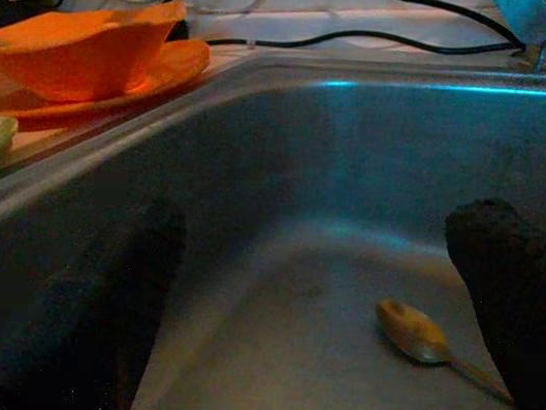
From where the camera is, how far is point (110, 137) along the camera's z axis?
0.293 meters

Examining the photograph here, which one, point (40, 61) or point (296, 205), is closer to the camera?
point (40, 61)

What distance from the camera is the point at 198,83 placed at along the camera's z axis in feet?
1.241

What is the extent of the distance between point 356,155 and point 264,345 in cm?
18.7

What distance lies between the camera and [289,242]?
16.40 inches

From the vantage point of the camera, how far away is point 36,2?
2.061ft

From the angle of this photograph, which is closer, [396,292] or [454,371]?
[454,371]

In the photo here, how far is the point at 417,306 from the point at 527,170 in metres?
0.145

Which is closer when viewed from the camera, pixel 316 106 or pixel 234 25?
pixel 316 106

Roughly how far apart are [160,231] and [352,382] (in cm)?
27.5

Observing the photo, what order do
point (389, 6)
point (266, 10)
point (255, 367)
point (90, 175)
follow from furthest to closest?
point (266, 10), point (389, 6), point (255, 367), point (90, 175)

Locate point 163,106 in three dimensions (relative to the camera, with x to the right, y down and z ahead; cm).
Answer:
(-8.7, -7.9, 33.2)

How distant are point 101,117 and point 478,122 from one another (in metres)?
0.298

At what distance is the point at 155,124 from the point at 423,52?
26.5cm

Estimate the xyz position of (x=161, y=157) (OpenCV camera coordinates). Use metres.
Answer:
(-0.083, -0.036, 0.312)

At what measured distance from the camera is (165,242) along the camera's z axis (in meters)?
0.088

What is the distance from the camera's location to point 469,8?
360 millimetres

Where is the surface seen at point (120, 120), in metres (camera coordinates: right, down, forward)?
(-0.115, -0.064, 0.314)

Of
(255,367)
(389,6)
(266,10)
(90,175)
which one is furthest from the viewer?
(266,10)

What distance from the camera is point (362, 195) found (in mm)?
399

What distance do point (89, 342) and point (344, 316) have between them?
323mm

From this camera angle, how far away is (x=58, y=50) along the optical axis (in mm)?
300

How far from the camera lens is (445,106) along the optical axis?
0.330 meters
